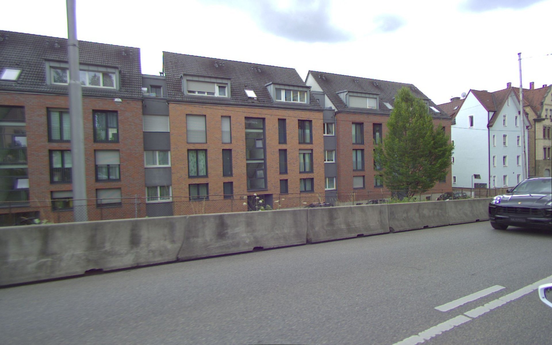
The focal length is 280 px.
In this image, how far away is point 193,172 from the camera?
2367 centimetres

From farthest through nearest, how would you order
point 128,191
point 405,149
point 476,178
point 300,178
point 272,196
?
point 476,178 → point 300,178 → point 272,196 → point 128,191 → point 405,149

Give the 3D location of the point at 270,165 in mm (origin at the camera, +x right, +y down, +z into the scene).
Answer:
(-741, -829, 26195)

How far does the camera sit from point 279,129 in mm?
26837

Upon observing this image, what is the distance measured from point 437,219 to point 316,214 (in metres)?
4.97

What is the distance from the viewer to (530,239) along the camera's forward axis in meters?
6.93

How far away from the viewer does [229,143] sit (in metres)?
24.5

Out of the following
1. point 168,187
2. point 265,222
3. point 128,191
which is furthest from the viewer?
point 168,187

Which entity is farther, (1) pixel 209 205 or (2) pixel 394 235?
(1) pixel 209 205

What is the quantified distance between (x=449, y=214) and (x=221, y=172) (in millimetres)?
18078

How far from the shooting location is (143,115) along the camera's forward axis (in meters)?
22.6

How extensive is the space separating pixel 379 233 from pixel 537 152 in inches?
2148

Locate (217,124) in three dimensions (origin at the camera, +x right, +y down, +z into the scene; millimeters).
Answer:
(-5186, -4109, 24058)

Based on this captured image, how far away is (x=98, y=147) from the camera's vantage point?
2079 cm

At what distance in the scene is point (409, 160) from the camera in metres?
15.4

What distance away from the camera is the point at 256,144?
26.1m

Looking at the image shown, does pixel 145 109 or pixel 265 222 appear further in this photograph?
pixel 145 109

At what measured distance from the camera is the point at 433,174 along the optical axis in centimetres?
1612

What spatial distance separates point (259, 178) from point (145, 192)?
33.7 feet

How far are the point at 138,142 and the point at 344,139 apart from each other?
767 inches

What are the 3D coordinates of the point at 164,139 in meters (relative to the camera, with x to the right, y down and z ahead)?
(-9.28, -2.72, 23.06)

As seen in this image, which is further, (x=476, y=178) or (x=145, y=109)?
(x=476, y=178)

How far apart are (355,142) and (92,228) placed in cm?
2832
